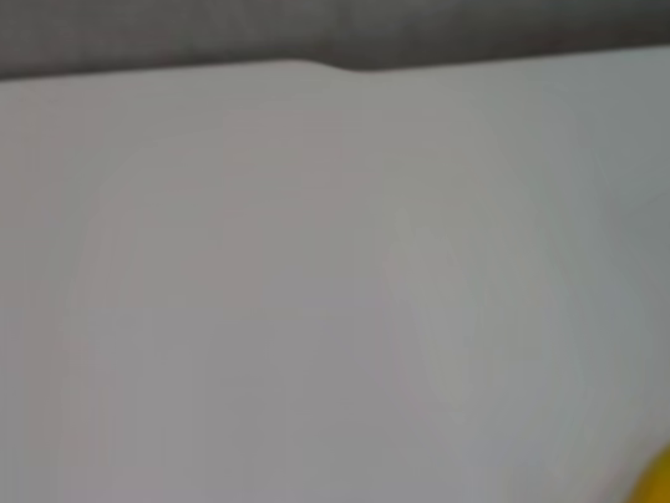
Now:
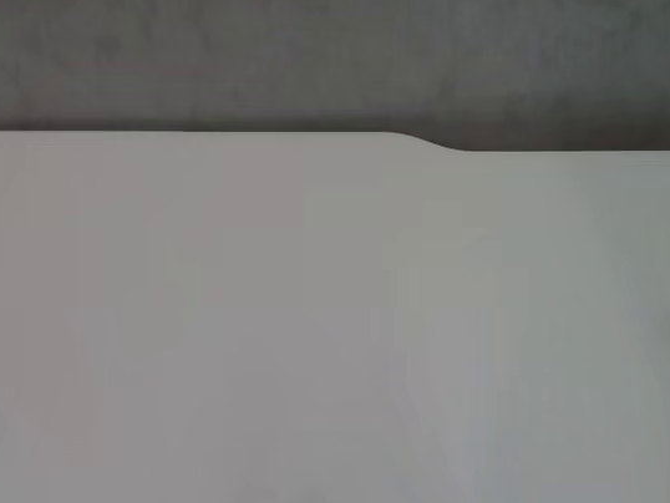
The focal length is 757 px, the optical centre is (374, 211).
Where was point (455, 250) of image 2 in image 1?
[356, 170]
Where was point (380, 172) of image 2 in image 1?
[280, 101]
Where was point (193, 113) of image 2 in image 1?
[84, 58]
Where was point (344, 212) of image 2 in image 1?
[244, 143]
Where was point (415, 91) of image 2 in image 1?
[310, 16]
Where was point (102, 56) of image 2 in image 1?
out of view
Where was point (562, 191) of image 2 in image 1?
[462, 103]
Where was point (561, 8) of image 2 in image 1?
out of view
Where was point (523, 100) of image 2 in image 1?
[420, 17]
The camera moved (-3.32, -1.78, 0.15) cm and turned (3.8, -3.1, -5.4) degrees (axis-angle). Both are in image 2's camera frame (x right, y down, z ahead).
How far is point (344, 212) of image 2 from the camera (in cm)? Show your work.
In image 1: (244, 143)
Lens distortion: small
Corrected for the turn = (244, 143) rotated by (-3.8, 3.1, 5.4) degrees = (291, 184)
Disparity in x = 291 − 344 = -53 px
Pixels from centre = 291 − 374 = -83 px
Depth = (focal length × move right − pixels from centre × move ahead) / disparity = (757 × (-3.32) − (-83) × 0.15) / (-53) = (-2513.24 − (-12.45)) / (-53) = -2500.79 / (-53) = 47.2 cm
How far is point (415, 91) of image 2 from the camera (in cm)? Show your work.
In image 1: (310, 16)
Lens distortion: small
Corrected for the turn = (310, 16) rotated by (-3.8, 3.1, 5.4) degrees = (368, 66)
Disparity in x = 368 − 415 = -47 px
Pixels from centre = 368 − 374 = -6 px
Depth = (focal length × move right − pixels from centre × move ahead) / disparity = (757 × (-3.32) − (-6) × 0.15) / (-47) = (-2513.24 − (-0.9)) / (-47) = -2512.34 / (-47) = 53.5 cm
